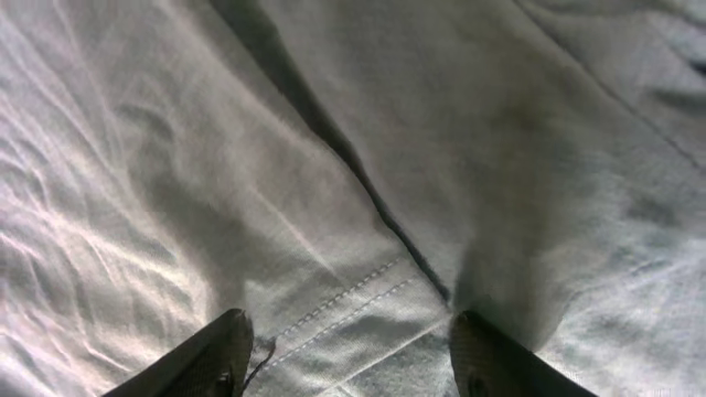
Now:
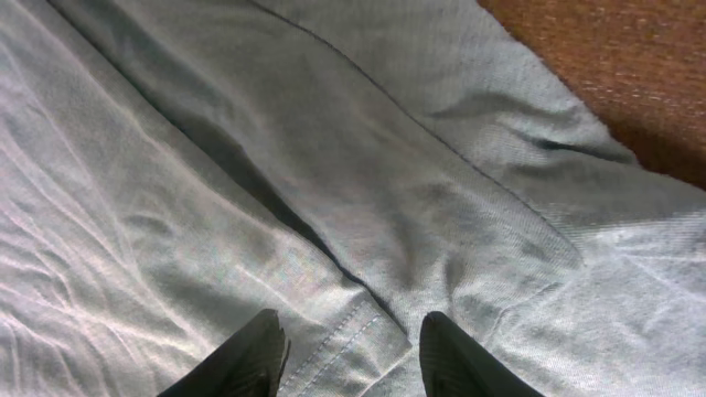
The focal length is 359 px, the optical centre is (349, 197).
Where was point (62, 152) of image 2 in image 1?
[47, 12]
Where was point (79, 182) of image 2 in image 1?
[67, 56]
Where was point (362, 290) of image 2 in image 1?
[398, 242]
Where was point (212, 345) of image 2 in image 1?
[204, 279]
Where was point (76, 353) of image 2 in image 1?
[49, 264]
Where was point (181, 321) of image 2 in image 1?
[171, 245]
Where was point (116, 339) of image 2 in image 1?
[94, 255]
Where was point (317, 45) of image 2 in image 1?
out of view
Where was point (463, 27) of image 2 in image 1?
out of view
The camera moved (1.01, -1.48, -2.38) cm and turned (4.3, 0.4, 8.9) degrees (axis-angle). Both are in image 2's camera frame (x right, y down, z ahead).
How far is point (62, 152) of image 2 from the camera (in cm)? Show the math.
Same point in image 1: (47, 12)
Lens distortion: small
With the camera's turn undone = (47, 12) rotated by (-4.3, -0.4, -8.9) degrees = (29, 91)
Shift in y = 91 − 152 = -61 px
Pixels from centre = 91 − 197 = -106 px
Depth = (focal length × move down − pixels from centre × move ahead) / shift = (359 × (-1.48) − (-106) × (-2.38)) / (-61) = (-531.32 − 252.28) / (-61) = -783.6 / (-61) = 12.8 cm
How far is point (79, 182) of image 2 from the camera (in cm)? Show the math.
Same point in image 1: (67, 56)
Lens distortion: small
With the camera's turn undone = (67, 56) rotated by (-4.3, -0.4, -8.9) degrees = (53, 130)
Shift in y = 130 − 182 = -52 px
Pixels from centre = 130 − 197 = -67 px
Depth = (focal length × move down − pixels from centre × move ahead) / shift = (359 × (-1.48) − (-67) × (-2.38)) / (-52) = (-531.32 − 159.46) / (-52) = -690.78 / (-52) = 13.3 cm
